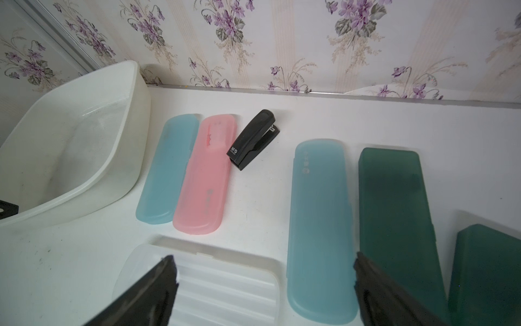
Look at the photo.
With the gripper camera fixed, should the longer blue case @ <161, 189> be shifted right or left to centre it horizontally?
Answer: right
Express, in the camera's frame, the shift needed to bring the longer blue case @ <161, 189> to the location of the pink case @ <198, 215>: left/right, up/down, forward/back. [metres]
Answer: 0.080 to the right; 0.030 down; 0.046 back
